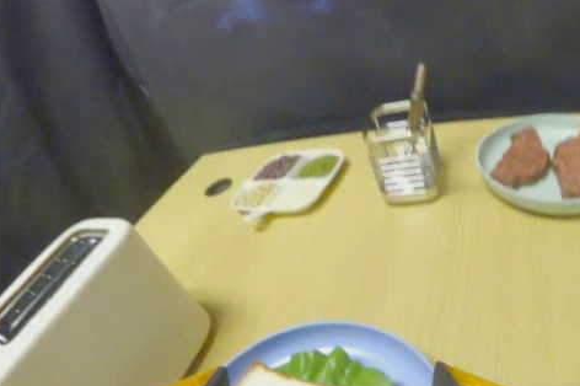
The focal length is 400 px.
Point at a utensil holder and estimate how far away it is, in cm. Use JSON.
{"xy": [402, 154], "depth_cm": 46.3}
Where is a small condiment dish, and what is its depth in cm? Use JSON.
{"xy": [289, 181], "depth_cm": 59.2}
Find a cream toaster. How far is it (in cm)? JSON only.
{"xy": [86, 328], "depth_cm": 26.4}
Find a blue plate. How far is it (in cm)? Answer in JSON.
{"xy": [399, 365], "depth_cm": 29.6}
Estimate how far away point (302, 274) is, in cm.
44.6
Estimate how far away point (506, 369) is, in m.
0.283
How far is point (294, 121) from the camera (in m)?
0.826
